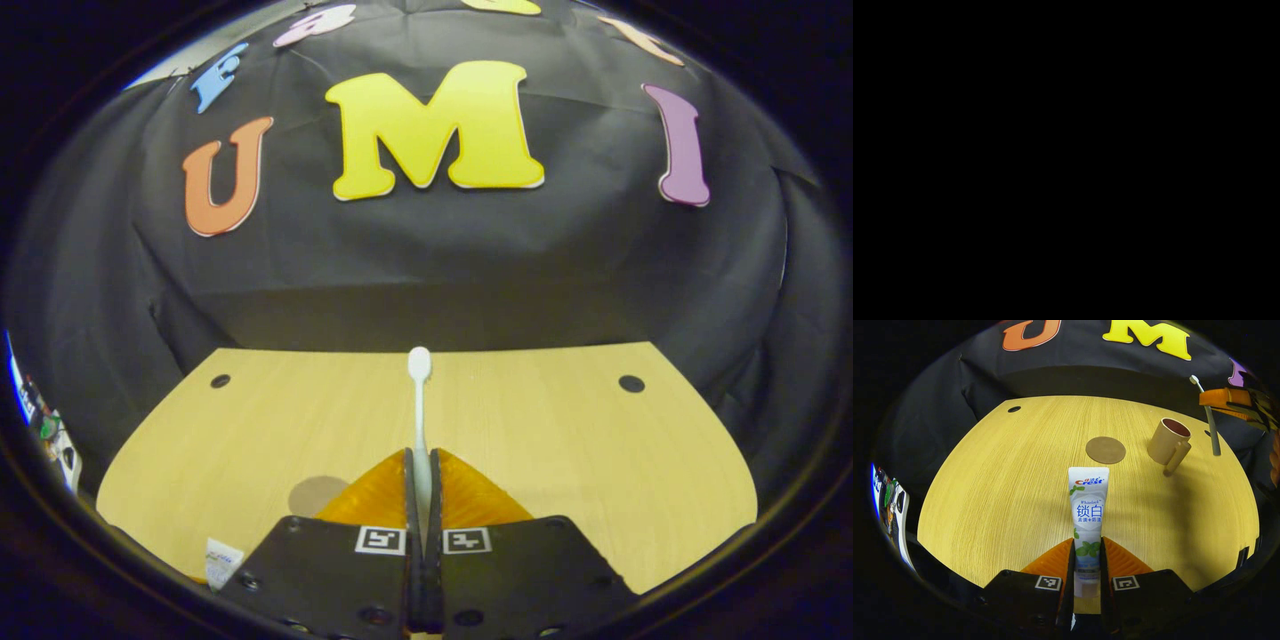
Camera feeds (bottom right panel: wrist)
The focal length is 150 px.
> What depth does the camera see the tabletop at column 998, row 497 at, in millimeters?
250 mm.
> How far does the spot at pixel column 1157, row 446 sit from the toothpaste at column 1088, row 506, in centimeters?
24.5 cm.
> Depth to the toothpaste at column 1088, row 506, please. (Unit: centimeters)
11.9 cm.
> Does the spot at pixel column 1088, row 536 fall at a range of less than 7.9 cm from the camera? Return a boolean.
False
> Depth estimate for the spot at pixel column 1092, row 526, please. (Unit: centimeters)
11.6 cm.
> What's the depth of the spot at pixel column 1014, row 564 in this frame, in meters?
0.176 m.
